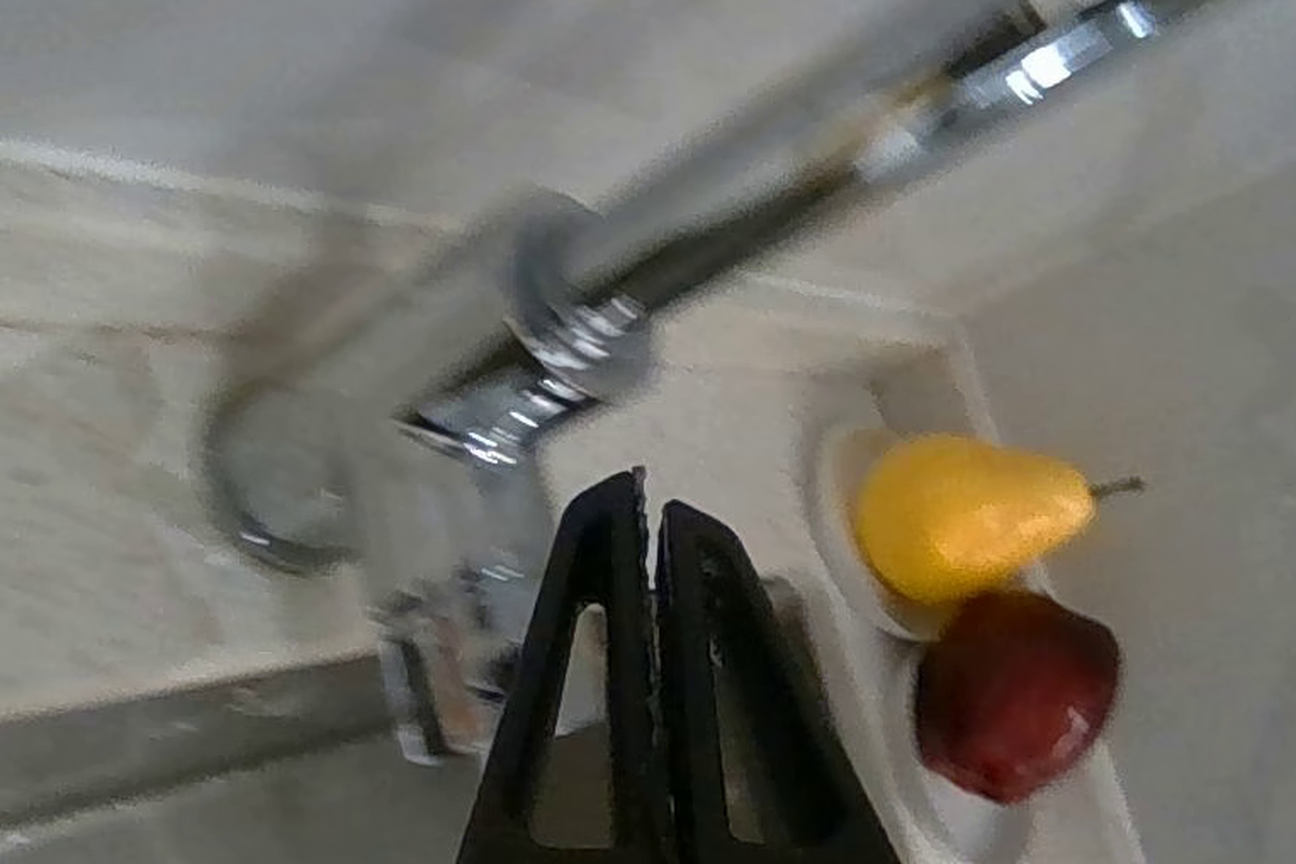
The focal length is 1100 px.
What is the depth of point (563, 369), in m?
0.212
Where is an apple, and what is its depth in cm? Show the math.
Position in the image: (1014, 693)
Opposite edges: (963, 788), (1058, 603)
Apparent size = √((1058 − 963)² + (788 − 603)²) = 208 px
Physical size ≈ 8.6 cm
Depth = focal length × physical size ÷ apparent size = 1100 × 8.6 ÷ 208 = 45.5 cm
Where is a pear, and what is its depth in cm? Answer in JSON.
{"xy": [965, 515], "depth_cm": 46.1}
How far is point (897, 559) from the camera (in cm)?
46.9
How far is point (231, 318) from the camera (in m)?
0.272
